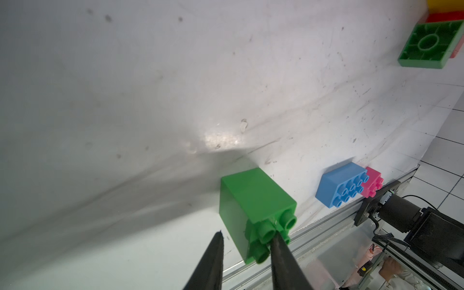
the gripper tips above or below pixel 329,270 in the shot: above
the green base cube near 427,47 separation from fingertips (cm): 22.9
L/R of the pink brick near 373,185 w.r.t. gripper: right
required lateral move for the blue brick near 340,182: right
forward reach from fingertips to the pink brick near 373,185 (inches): 5.1
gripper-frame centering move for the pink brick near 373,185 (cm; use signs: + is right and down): [19.8, 7.1]
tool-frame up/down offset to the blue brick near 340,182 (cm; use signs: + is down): 2.4
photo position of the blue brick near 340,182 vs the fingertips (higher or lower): higher
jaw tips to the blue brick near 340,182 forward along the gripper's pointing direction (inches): 3.1
